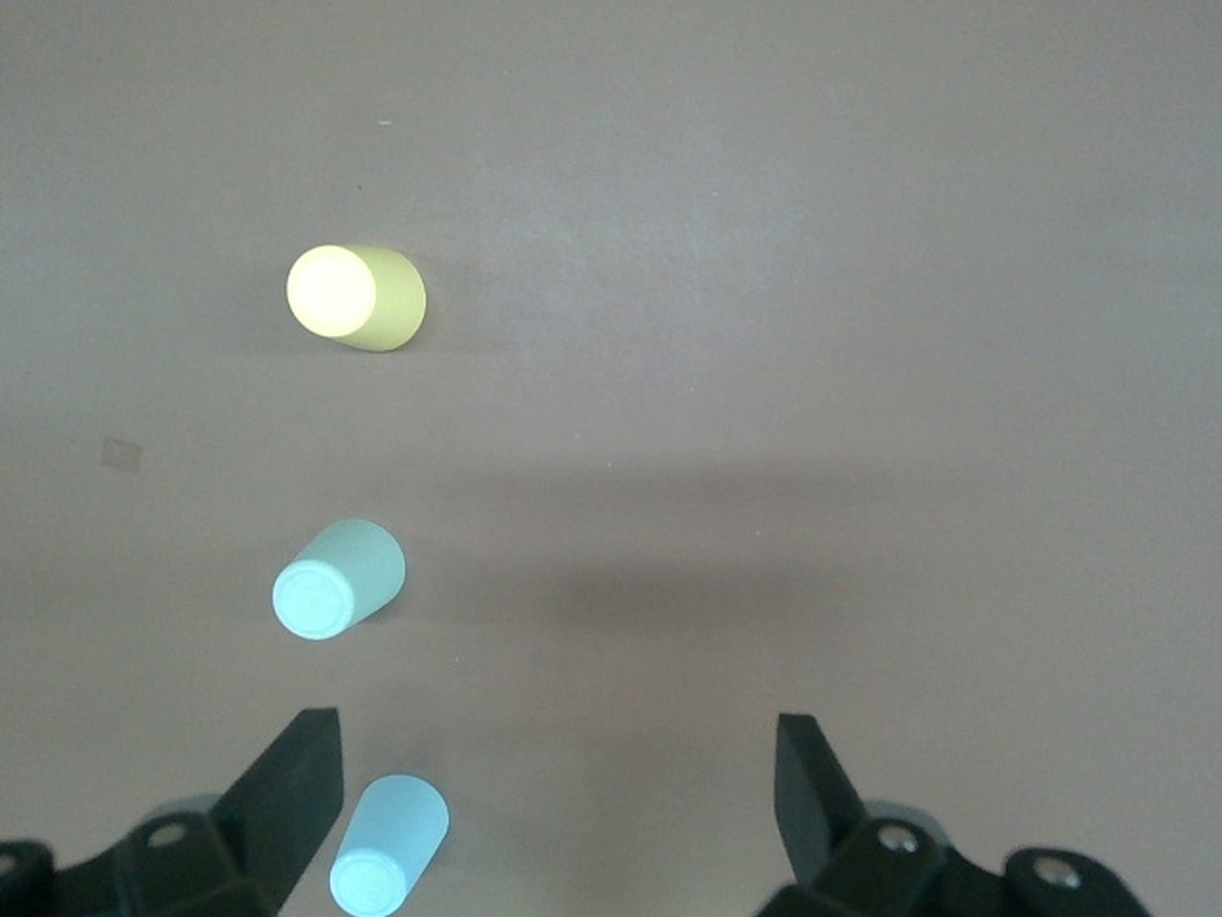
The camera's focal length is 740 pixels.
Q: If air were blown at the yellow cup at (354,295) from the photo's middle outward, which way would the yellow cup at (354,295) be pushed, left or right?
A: left
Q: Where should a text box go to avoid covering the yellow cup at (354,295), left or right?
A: right
